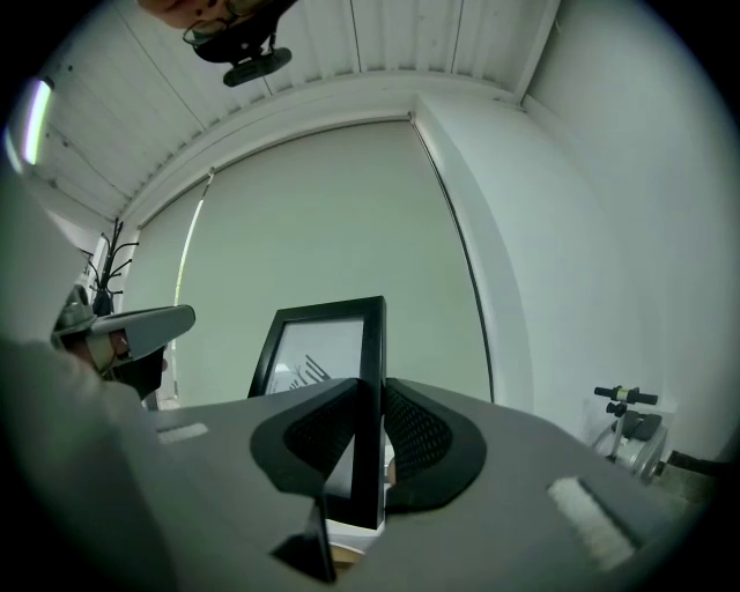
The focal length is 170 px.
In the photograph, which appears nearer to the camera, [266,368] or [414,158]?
[266,368]

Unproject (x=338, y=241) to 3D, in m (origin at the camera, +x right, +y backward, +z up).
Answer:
(-0.143, -0.747, 0.235)

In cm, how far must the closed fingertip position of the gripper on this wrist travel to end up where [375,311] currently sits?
5.0

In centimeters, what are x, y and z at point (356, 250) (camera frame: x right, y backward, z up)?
(-5.9, -72.8, 18.7)

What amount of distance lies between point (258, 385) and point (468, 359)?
679 mm

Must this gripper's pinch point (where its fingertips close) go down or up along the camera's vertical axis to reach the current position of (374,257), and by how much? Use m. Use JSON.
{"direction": "up", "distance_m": 0.206}

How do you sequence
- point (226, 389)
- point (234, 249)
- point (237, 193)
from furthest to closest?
point (237, 193) → point (234, 249) → point (226, 389)

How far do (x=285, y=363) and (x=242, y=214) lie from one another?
115.7cm

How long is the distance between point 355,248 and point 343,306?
62.5cm

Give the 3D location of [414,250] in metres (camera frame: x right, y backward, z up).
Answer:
(0.184, -0.703, 0.183)

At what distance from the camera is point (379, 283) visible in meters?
0.685

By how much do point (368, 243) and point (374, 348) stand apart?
2.166ft

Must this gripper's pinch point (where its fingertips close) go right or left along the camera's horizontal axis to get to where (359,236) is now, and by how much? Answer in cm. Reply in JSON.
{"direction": "left", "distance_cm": 4.3}

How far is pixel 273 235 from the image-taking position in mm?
797

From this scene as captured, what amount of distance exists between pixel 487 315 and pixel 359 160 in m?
1.032

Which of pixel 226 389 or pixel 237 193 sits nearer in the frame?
pixel 226 389

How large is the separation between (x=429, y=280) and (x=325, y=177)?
2.592 feet

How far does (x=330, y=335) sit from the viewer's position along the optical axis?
0.135 m

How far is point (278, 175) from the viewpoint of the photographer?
0.907 m

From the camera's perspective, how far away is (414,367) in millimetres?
602

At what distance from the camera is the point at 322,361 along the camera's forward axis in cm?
12.6

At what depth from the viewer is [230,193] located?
936mm

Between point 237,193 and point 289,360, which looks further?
point 237,193

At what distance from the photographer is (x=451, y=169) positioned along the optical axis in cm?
66.7

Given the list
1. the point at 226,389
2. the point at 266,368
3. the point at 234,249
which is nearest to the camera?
the point at 266,368

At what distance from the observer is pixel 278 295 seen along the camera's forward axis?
720 millimetres

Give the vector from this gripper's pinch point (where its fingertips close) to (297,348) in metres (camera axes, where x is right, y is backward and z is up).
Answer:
(-0.053, -0.028, 0.008)
